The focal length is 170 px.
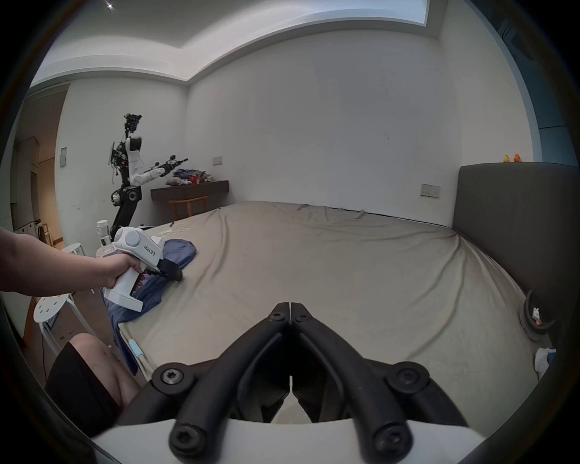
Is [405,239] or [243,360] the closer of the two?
[243,360]

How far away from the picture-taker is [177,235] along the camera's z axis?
2.586ft

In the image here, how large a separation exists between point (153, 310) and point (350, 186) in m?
1.41

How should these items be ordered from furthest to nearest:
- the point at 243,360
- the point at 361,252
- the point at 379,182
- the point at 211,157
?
1. the point at 211,157
2. the point at 379,182
3. the point at 361,252
4. the point at 243,360

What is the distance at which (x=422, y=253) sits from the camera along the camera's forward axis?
1.910 ft

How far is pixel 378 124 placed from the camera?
1045mm

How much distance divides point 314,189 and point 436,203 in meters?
1.04

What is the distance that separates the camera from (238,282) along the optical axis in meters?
0.44

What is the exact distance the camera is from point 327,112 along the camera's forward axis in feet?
3.89

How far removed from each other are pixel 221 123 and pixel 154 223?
1.54 meters

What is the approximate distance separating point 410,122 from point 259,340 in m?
1.54

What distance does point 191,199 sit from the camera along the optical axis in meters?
1.43

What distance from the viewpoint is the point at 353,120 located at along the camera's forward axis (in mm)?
1120

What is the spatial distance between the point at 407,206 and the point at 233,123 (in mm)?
1895

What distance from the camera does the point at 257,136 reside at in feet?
4.97

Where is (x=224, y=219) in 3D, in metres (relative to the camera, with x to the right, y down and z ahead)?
(-0.423, -0.083, 1.050)

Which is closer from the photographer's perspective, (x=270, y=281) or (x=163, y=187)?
(x=270, y=281)

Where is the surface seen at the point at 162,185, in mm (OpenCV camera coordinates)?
(-1711, -622, 1836)

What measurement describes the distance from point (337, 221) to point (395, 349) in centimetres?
85.5

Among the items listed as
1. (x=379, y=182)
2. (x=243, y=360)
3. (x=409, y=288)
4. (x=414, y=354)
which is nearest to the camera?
(x=243, y=360)

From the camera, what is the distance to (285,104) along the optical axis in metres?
1.30

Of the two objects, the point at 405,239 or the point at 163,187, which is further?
the point at 163,187

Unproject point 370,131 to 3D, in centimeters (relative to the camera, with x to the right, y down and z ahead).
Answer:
(62.3, -78.7, 109.5)
